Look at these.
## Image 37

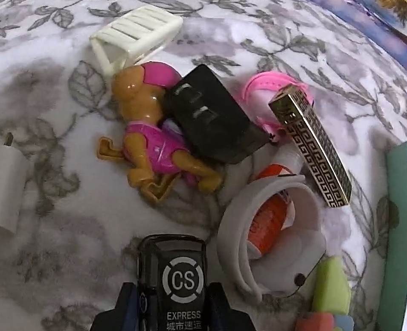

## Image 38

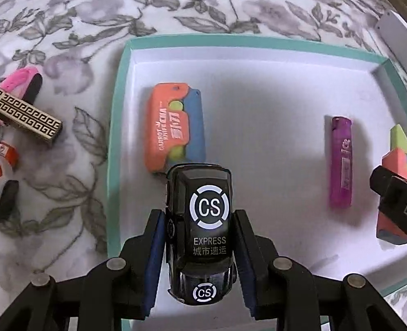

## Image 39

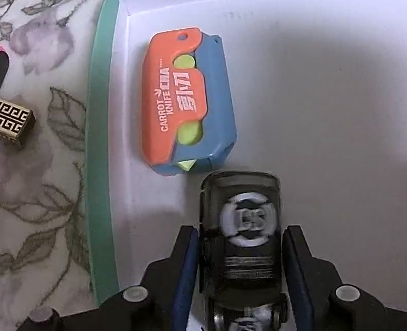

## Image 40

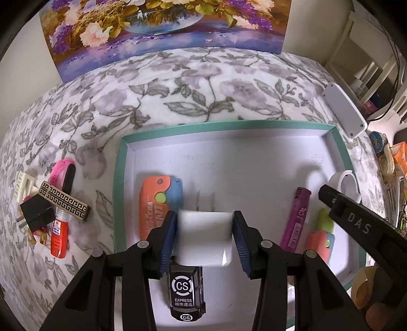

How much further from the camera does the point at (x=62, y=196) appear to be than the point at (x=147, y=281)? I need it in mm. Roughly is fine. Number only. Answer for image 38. 94
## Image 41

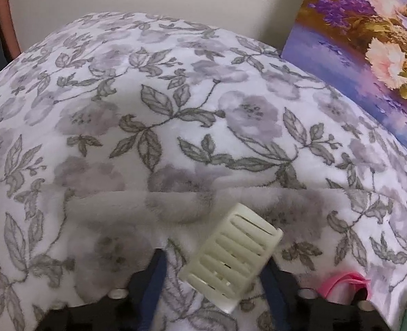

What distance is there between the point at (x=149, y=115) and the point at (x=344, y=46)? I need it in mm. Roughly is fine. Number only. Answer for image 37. 286
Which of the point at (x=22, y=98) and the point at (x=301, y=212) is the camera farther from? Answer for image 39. point at (x=22, y=98)
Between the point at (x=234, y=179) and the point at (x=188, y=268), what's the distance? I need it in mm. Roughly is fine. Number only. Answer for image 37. 68
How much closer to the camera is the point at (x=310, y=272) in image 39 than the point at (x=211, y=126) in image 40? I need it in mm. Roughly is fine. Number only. 71
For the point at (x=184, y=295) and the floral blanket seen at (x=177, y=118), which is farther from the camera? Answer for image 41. floral blanket seen at (x=177, y=118)
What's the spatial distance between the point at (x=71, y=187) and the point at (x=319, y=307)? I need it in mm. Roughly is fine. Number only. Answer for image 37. 153
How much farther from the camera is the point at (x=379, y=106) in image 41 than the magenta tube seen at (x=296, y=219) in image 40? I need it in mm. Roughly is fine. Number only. 103
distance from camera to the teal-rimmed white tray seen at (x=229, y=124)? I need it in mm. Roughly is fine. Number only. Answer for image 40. 158
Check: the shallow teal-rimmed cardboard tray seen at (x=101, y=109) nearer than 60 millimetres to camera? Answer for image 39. no
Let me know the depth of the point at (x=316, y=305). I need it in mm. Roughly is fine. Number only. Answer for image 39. 72
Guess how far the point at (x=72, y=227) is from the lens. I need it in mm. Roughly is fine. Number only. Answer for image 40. 141
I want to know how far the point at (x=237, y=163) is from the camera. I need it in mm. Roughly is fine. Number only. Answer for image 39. 146
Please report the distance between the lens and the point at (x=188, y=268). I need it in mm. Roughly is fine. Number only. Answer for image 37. 98
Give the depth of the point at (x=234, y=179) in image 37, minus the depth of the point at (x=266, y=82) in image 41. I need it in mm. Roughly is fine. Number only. -92
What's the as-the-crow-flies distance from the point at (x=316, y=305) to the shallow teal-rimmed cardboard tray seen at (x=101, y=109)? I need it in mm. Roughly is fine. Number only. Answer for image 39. 122
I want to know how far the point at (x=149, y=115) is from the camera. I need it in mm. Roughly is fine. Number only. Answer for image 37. 131
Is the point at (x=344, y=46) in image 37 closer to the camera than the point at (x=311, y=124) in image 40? no
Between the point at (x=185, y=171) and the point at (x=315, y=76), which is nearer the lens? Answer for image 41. point at (x=185, y=171)
